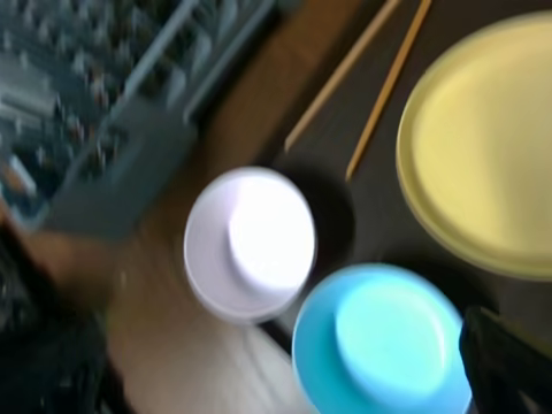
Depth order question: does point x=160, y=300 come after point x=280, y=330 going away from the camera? Yes.
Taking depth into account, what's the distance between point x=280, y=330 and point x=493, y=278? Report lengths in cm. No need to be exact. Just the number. 18
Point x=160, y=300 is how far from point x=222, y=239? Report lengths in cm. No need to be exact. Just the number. 10
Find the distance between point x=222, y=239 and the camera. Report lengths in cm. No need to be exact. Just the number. 36
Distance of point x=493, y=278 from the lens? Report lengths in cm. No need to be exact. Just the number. 27
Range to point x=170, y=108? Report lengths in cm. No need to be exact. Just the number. 35
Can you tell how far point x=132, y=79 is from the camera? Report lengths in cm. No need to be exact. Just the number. 31
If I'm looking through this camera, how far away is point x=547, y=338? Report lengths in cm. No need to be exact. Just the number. 25
